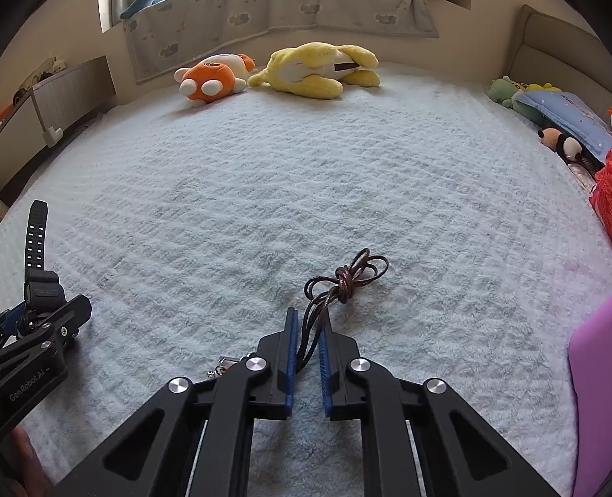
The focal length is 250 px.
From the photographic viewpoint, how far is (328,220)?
6.66 inches

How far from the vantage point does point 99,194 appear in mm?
218

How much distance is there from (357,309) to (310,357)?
36 mm

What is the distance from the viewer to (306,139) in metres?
0.251

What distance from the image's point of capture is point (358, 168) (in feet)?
0.690

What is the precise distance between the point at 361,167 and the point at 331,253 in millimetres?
104

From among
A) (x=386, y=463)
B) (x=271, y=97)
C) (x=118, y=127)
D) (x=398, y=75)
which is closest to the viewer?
(x=386, y=463)

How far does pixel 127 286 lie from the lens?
0.452 feet

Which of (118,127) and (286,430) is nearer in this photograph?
(286,430)

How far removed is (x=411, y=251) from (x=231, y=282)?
113mm

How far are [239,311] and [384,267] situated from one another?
0.287 ft

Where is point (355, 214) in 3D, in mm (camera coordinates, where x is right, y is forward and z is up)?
(35, 172, 24)

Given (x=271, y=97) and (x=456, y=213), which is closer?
(x=456, y=213)

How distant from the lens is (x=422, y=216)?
17.0cm

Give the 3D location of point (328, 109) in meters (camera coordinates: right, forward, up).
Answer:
(0.032, 0.318, 0.203)

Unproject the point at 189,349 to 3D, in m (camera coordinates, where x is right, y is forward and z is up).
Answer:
(-0.062, 0.112, -0.053)

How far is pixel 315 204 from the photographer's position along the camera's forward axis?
7.07 inches

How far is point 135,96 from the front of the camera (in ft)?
2.104

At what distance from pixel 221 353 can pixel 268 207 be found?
0.108 metres

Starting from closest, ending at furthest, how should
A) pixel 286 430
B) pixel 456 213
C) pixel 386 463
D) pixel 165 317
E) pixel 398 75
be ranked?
pixel 386 463 → pixel 286 430 → pixel 165 317 → pixel 456 213 → pixel 398 75

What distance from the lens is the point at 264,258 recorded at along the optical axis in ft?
0.490

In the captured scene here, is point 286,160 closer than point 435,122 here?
Yes

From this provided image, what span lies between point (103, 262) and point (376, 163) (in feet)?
0.850
